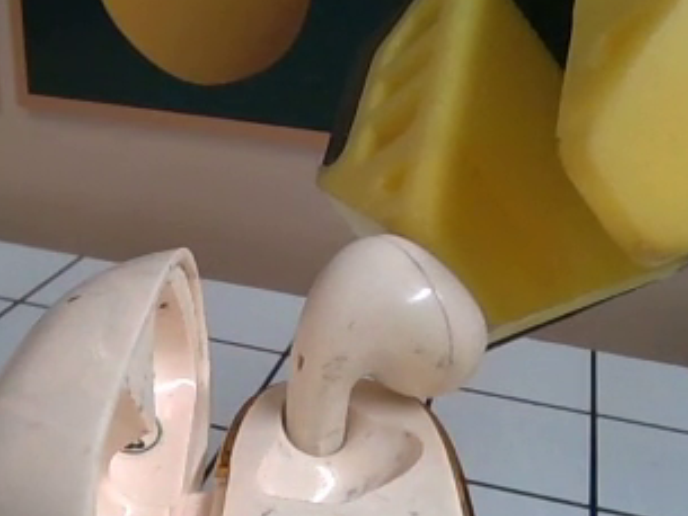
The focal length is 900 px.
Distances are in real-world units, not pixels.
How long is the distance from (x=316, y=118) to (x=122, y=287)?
0.632 m

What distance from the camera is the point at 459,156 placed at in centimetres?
10.5

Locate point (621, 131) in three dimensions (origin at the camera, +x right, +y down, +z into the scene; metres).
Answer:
(0.024, -0.011, 0.081)

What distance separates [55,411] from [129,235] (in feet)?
2.371

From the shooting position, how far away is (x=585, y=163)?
82 millimetres

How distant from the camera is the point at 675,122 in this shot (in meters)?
0.082

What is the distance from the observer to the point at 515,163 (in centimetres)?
11.3

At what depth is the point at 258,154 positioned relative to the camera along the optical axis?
72.2cm

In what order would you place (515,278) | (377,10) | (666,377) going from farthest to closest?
(377,10) → (666,377) → (515,278)

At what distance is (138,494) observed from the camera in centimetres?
8.1

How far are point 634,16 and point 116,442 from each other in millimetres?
59

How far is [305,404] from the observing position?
0.286 ft

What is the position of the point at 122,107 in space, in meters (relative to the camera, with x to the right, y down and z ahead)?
(-0.180, -0.122, 0.738)

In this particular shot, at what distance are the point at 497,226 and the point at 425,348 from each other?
0.024 m

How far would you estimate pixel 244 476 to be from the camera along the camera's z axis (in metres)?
0.082

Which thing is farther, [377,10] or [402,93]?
[377,10]

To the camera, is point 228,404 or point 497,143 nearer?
point 497,143

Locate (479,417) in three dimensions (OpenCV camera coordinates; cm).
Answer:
(8.2, 9.7, 53.7)

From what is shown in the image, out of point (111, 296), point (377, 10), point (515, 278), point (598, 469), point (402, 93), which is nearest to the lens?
point (111, 296)

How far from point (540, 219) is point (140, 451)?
55 millimetres

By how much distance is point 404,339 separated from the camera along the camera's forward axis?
8.5 cm

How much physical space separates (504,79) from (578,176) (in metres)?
0.041

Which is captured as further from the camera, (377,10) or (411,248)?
(377,10)
